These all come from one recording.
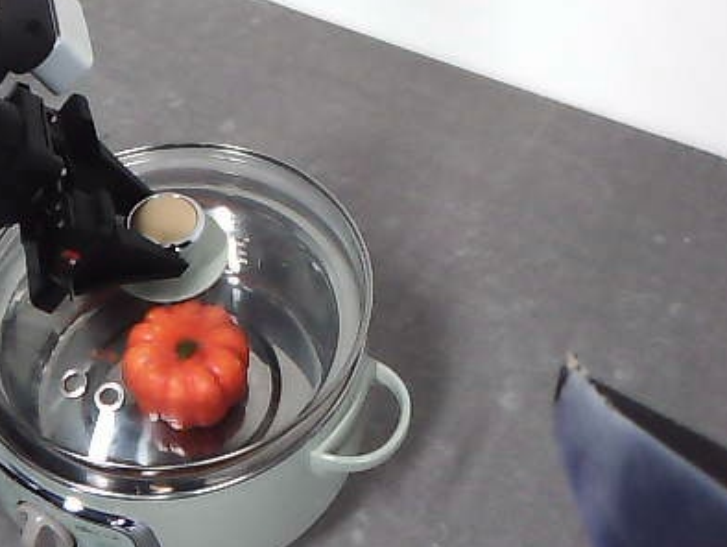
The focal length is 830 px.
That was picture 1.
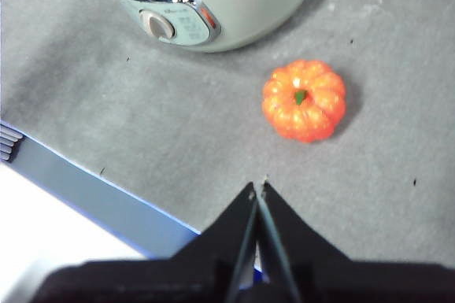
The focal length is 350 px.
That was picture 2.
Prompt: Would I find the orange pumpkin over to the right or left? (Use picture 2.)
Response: Right.

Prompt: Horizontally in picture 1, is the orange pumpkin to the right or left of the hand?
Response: Left.

